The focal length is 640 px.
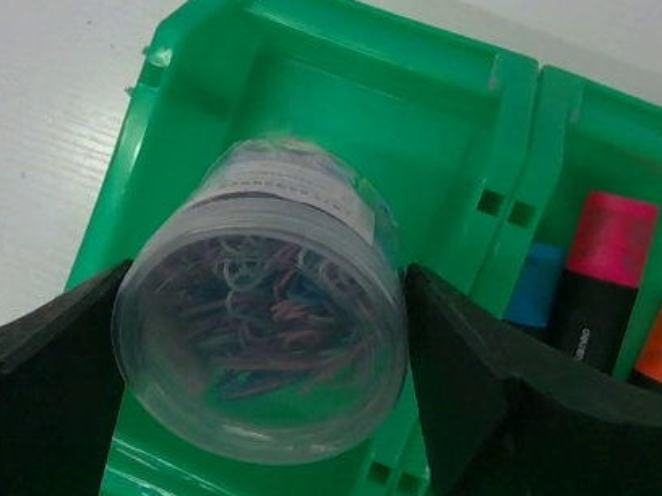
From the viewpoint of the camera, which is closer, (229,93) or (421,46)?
(421,46)

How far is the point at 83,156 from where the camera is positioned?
27.9cm

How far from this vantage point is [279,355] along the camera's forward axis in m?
0.137

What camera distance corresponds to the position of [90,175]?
28.0 centimetres

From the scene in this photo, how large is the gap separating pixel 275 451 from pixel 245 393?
1.4 centimetres

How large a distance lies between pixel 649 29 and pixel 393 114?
10.6cm

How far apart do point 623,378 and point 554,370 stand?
198mm

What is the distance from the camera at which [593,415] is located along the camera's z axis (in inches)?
2.59

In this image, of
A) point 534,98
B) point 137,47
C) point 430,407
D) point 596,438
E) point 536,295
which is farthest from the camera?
point 137,47

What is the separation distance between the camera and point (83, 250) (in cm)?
20.7

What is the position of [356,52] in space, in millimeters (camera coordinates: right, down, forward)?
(9, -70, 225)

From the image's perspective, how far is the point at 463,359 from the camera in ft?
0.332

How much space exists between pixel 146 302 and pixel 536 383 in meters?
0.080

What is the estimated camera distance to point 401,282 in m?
0.147

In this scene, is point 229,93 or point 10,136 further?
point 10,136

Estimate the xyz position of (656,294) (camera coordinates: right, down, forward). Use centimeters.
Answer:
(12.9, 1.8, 26.1)

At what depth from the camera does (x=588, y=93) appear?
0.229 m
